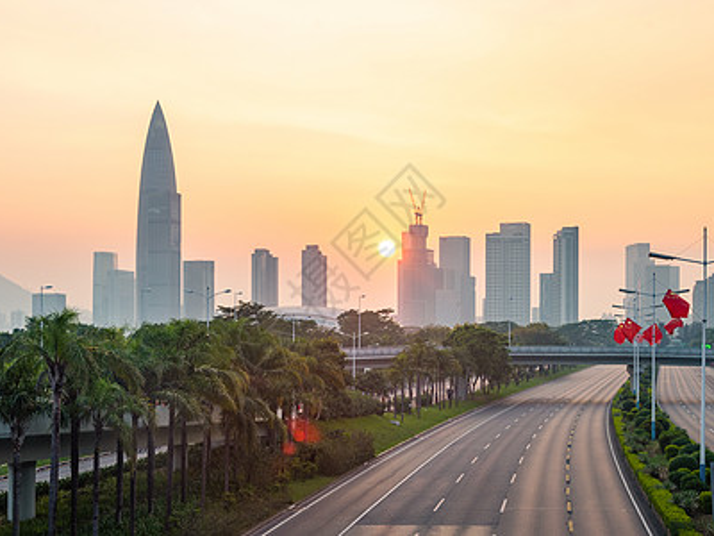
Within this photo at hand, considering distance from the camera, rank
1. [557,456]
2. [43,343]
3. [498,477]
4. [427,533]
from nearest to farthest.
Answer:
[43,343] < [427,533] < [498,477] < [557,456]

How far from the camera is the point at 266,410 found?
148ft

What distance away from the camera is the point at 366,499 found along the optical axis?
48109mm

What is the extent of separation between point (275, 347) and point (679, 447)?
91.1ft

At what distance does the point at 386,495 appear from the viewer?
1935 inches

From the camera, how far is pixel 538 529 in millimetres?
38703

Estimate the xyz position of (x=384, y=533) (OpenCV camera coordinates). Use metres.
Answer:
(1.20, 11.56, 38.74)

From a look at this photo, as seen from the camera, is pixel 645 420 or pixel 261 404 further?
pixel 645 420

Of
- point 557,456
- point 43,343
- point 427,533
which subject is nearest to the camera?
point 43,343

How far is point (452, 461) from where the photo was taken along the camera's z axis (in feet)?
208

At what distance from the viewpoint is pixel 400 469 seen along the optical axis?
60.3m

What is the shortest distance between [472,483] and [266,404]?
1434 centimetres

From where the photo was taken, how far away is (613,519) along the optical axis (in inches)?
1624

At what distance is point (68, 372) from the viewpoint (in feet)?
96.3

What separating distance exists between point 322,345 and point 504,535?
3585cm

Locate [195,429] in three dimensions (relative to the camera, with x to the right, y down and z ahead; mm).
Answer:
(-9580, 9579, 52467)

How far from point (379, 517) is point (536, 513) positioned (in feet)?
24.6

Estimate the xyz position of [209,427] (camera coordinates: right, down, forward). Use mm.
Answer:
(-7188, 7797, 43195)

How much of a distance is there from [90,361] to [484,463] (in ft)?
126

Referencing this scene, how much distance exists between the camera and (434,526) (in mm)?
40096

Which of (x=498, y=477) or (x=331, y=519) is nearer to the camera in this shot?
(x=331, y=519)

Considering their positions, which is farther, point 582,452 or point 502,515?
point 582,452

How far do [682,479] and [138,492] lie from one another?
27.7m
